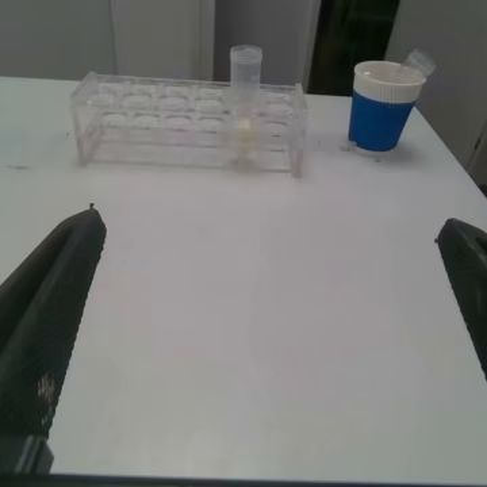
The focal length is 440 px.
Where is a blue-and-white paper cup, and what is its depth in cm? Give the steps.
Pixel: (387, 85)
Endpoints: (383, 150), (391, 62)
Span in pixels = √((391 − 383)² + (150 − 62)²) = 88 px
Actual span ≈ 10.0 cm
Distance = focal length × actual span / span in pixels = 440 × 10.0 / 88 = 50.0 cm
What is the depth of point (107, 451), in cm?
24.7
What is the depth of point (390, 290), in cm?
35.2
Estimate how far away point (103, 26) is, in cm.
126.0
